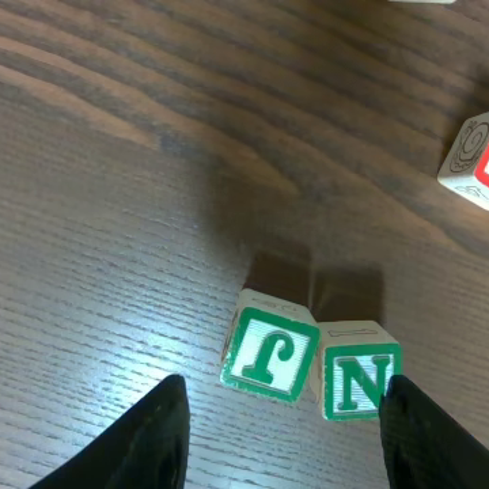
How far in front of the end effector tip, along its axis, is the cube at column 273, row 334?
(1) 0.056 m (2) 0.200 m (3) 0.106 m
1
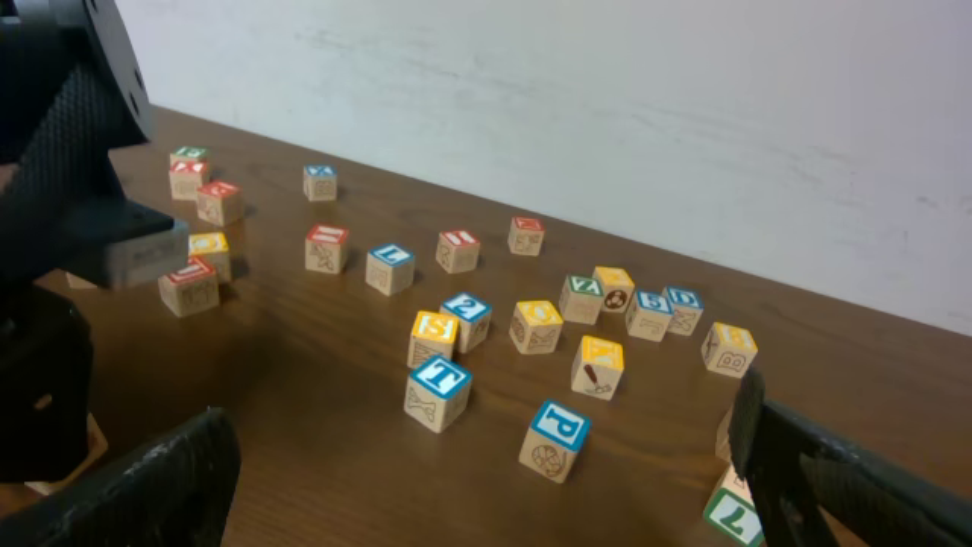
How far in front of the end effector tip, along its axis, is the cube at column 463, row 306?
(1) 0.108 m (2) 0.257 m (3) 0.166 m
2
